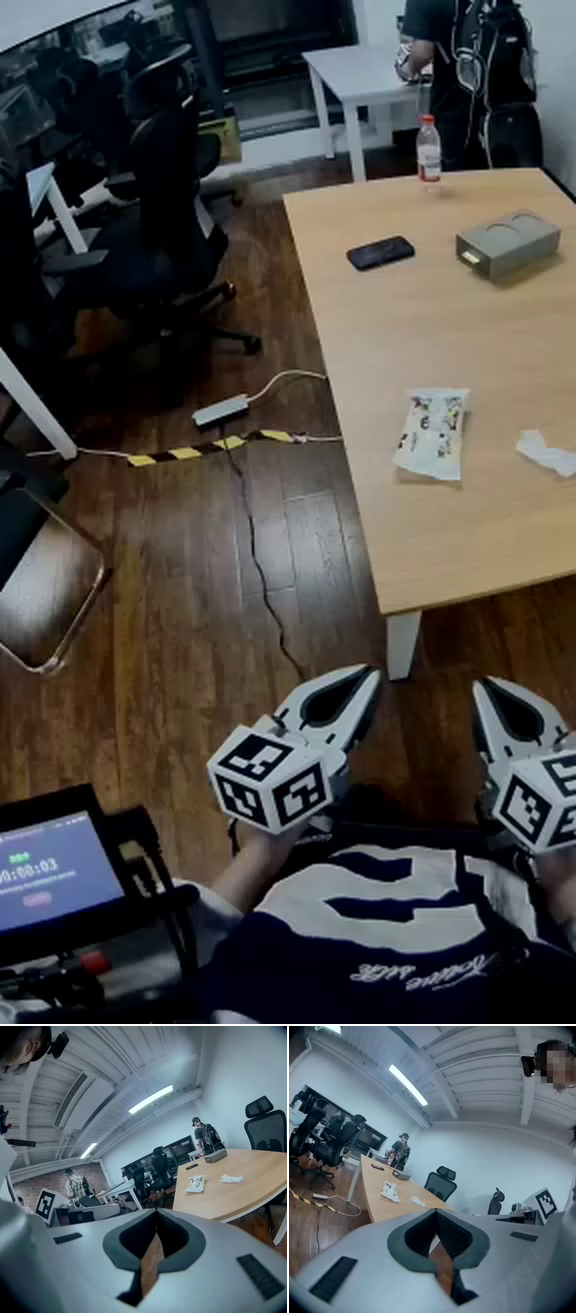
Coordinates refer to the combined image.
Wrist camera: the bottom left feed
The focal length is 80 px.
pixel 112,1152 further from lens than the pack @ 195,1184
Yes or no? yes
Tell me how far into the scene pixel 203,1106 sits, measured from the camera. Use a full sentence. From the viewpoint of this photo, pixel 203,1106 is 6.7 ft away.
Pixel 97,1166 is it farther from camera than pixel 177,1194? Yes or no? yes
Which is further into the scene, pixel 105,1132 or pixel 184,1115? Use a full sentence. Depth comparison of pixel 105,1132 and pixel 184,1115: the farther is pixel 105,1132.
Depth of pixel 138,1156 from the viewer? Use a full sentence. Pixel 138,1156 sits 12.3 ft from the camera.
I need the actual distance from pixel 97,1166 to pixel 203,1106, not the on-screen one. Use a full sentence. As the crow flies, pixel 97,1166 to pixel 203,1106 is 18.3 ft.
